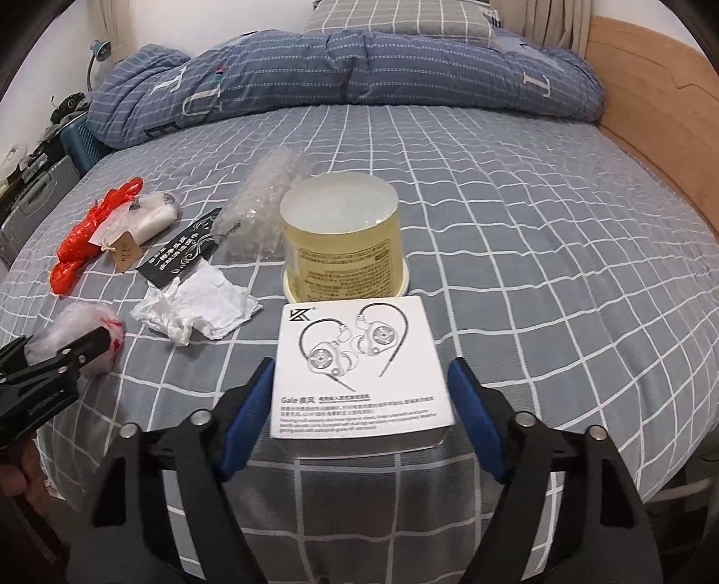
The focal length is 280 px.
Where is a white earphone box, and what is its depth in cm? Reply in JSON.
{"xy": [360, 369], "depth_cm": 11.0}
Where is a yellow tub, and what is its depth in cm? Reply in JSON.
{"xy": [342, 243], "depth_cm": 12.8}
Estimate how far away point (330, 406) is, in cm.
9.8
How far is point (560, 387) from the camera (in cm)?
13.8
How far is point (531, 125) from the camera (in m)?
0.580
